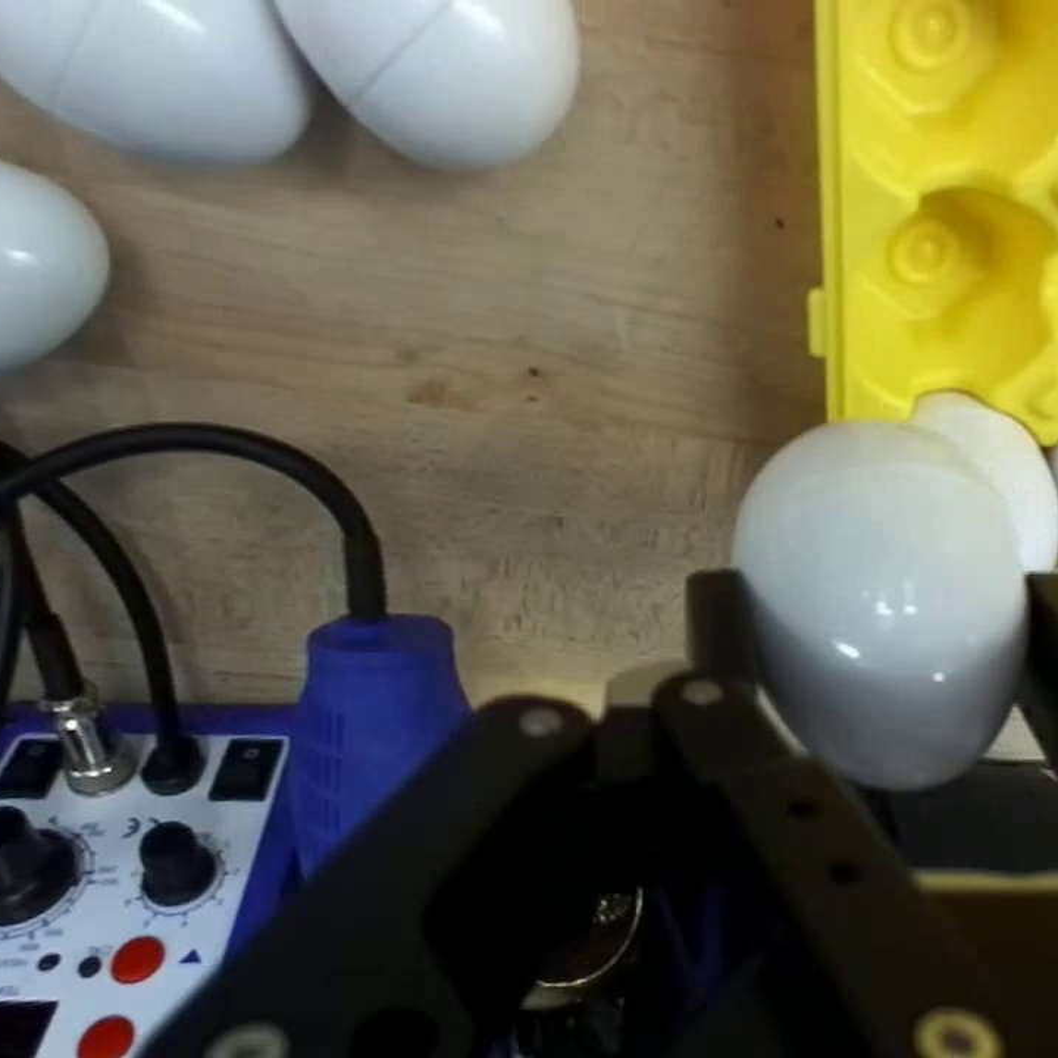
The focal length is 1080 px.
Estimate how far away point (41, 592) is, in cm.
27.0
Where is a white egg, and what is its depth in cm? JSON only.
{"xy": [883, 634], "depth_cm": 14.3}
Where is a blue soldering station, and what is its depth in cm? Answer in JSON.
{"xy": [38, 897], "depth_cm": 26.9}
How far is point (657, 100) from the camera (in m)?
0.225
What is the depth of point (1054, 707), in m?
0.153
